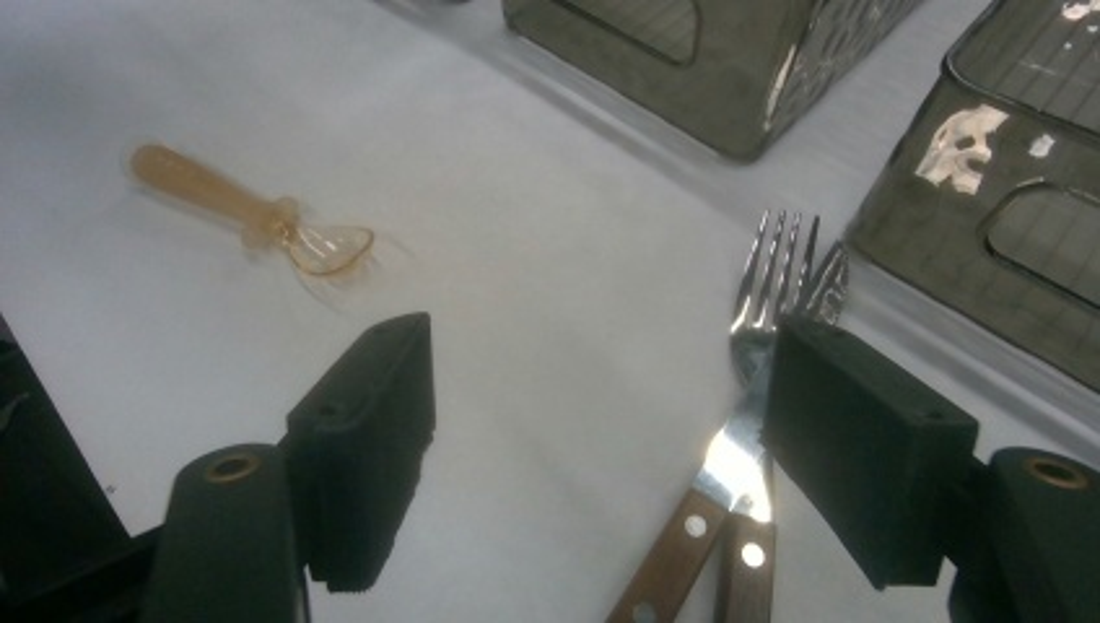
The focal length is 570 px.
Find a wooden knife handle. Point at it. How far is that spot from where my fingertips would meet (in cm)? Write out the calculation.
Where the fingertips would meet: at (593, 344), depth ≈ 11.2 cm
Wooden knife handle: at (662, 580), depth ≈ 15.2 cm
Ahead = object depth - fingertip depth = 15.2 - 11.2 = 4.0 cm
Right of the fingertips ≈ 2.2 cm
Down from the fingertips ≈ 6.6 cm
Distance = √(ahead² + right² + down²) = √(4.0² + 2.2² + 6.6²) = 8.0 cm
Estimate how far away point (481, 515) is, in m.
0.17
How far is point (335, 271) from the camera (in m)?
0.22
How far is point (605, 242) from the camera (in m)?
0.22
